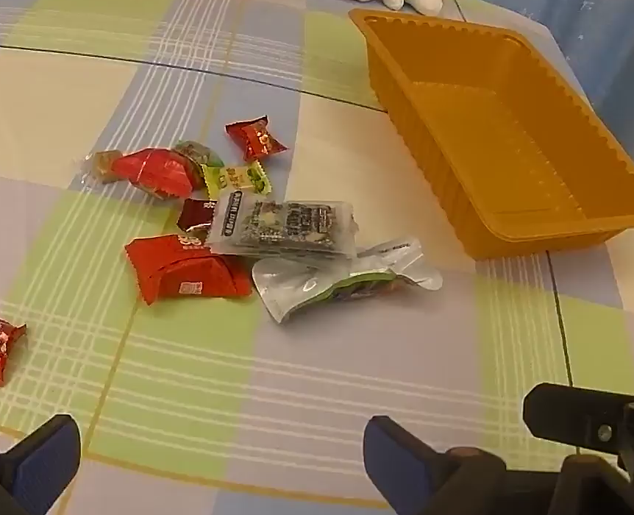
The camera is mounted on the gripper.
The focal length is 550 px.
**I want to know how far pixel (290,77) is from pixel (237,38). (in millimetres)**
Roughly 79 millimetres.

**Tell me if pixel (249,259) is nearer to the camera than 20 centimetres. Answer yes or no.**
No

